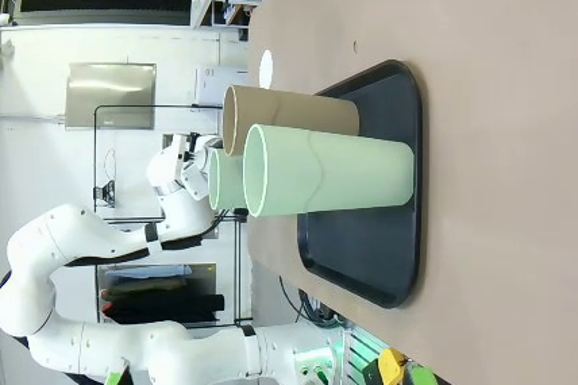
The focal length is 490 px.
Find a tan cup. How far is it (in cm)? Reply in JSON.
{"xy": [249, 106], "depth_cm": 53.9}
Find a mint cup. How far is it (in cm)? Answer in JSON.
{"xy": [300, 170], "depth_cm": 42.3}
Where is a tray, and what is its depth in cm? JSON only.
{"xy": [362, 250], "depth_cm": 58.6}
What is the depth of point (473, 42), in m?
0.366
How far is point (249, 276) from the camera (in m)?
4.355
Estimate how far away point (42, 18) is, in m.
3.950
